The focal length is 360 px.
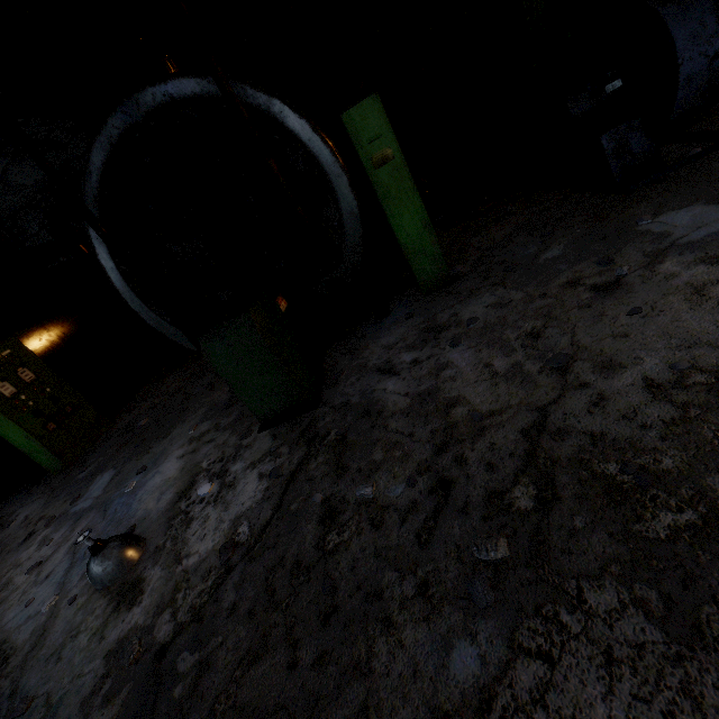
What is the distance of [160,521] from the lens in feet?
12.7

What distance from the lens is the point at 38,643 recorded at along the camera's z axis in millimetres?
3270

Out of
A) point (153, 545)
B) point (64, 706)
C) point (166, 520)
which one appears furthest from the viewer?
point (166, 520)

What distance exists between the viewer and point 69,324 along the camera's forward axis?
28.7 feet

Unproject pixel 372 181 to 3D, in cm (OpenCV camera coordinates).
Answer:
(16, -217, 439)

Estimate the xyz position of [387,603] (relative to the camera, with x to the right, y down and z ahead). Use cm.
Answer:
(16, 139, 205)

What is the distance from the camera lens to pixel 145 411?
746cm

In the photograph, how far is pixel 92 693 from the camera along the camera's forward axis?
2545 mm

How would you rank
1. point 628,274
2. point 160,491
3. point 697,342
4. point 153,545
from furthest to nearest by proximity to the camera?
point 160,491 → point 153,545 → point 628,274 → point 697,342

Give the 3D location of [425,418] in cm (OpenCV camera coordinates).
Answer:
(57, 51, 312)

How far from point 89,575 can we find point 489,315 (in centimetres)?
476

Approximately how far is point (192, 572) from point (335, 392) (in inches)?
85.2

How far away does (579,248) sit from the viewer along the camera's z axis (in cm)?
412

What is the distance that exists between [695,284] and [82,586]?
620 centimetres

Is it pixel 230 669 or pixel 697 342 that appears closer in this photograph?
pixel 230 669

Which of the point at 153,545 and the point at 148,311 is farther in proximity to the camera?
the point at 148,311

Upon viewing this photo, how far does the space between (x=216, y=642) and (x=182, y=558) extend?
3.44ft

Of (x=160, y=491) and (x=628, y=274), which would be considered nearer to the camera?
(x=628, y=274)

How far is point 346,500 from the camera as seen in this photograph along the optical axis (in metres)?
2.82

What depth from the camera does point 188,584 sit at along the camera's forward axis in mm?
2932

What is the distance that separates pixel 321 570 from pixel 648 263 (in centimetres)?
382

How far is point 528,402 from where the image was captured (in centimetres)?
270

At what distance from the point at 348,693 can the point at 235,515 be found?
75.4 inches
